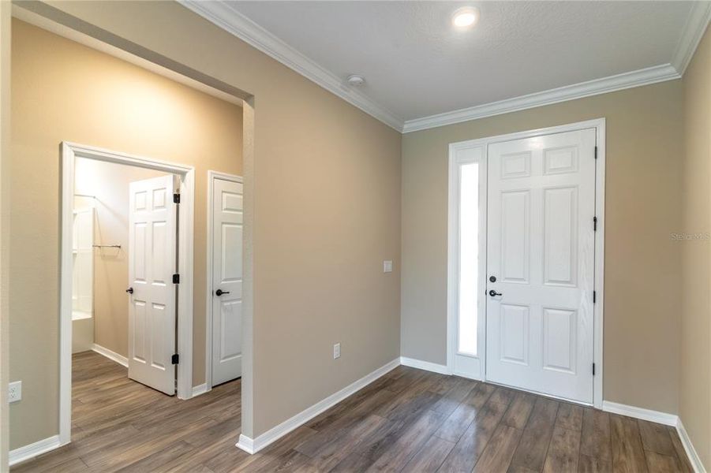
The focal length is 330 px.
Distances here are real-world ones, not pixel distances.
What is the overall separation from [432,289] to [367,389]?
1.28m

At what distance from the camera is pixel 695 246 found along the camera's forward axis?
2156 millimetres

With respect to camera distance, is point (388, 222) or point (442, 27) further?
point (388, 222)

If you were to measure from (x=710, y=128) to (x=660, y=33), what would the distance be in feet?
2.55

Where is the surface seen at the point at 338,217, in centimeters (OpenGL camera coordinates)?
(-15, 17, -301)

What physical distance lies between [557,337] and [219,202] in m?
3.51

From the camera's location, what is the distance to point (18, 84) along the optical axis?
211 centimetres

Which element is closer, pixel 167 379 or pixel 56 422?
pixel 56 422

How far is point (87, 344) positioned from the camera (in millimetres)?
4336

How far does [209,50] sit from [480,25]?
5.53 ft

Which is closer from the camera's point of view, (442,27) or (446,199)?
(442,27)

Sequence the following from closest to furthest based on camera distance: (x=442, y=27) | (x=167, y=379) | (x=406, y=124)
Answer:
(x=442, y=27), (x=167, y=379), (x=406, y=124)

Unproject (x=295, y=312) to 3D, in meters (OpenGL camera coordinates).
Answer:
(-0.47, -0.60, -2.55)

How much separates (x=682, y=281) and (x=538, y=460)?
1756mm

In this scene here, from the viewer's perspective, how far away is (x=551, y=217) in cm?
304

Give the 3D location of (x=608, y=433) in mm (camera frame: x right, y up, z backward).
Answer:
(1900, -1488, -2457)

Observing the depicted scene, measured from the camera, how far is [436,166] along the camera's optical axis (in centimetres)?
370

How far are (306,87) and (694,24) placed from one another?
2553 mm

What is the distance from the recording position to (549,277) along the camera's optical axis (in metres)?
3.06

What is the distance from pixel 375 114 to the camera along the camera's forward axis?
344cm

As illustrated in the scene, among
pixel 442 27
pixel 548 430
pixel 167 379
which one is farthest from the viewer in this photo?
pixel 167 379

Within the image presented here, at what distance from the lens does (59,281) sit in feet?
7.48

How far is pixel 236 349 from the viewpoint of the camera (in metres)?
3.51
